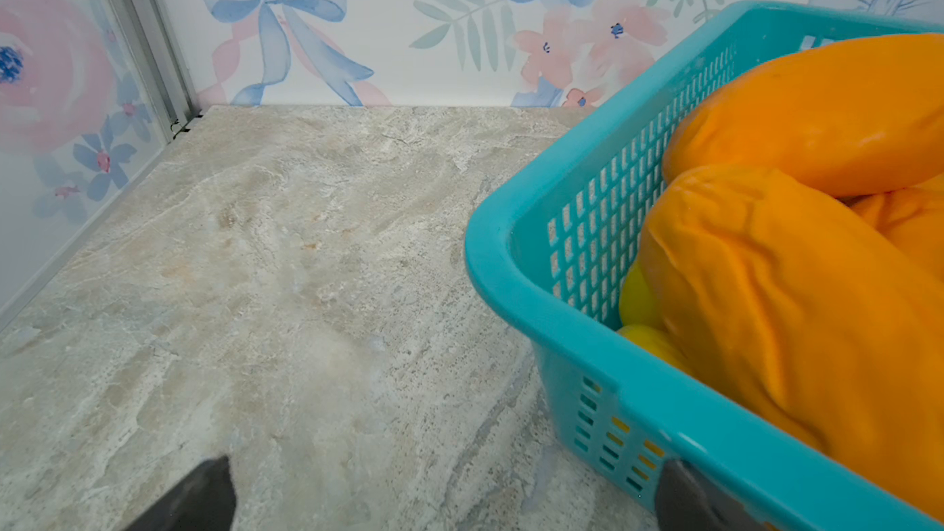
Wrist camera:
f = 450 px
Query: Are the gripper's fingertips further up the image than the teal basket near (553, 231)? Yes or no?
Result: No.
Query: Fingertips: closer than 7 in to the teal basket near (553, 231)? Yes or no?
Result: Yes.
